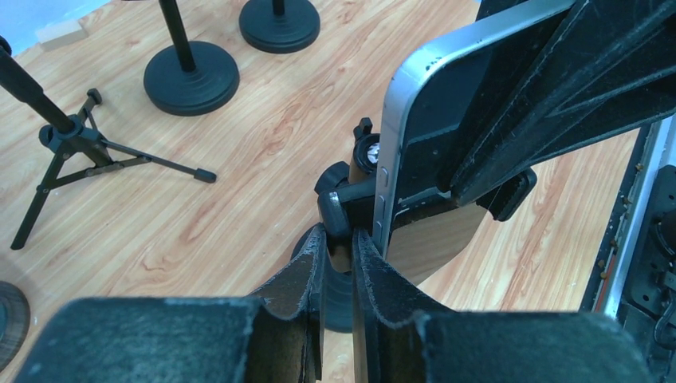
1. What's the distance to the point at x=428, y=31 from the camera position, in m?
0.508
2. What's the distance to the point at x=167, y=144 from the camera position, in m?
0.389
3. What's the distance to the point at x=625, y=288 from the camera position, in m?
0.353
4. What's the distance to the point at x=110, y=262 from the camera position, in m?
0.326
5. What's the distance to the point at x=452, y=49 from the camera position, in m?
0.071
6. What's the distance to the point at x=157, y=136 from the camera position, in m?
0.392
